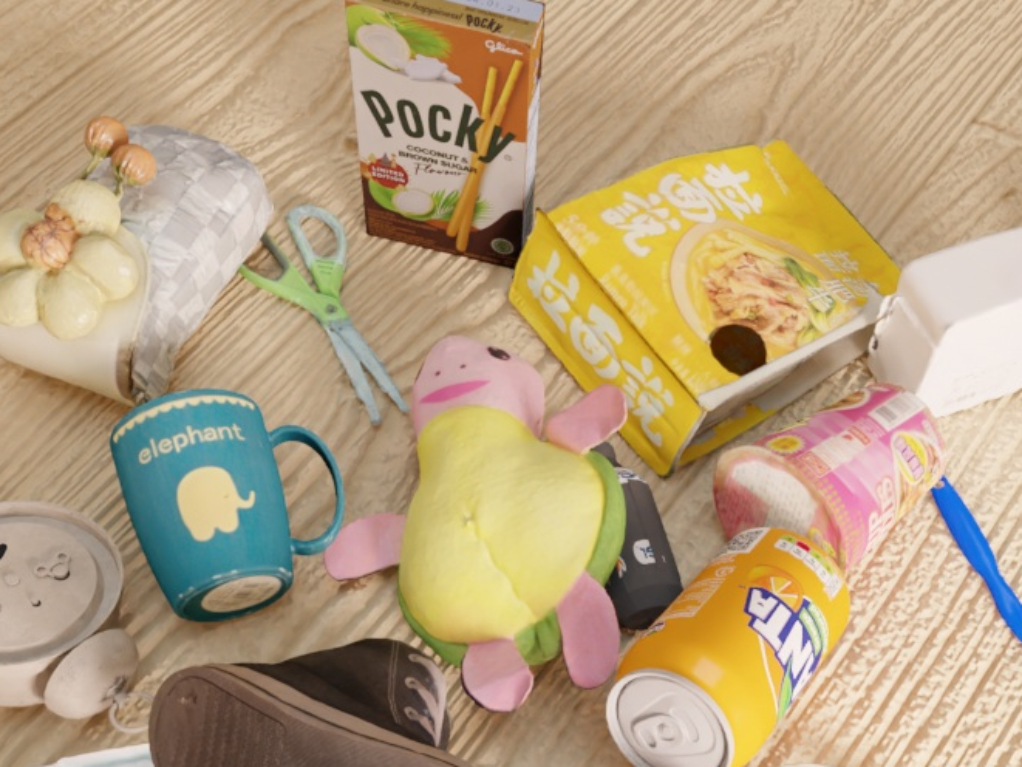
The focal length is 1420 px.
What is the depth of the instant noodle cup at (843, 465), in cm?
79.9
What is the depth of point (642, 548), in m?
0.768
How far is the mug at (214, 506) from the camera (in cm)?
75.7
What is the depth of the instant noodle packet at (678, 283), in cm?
87.4
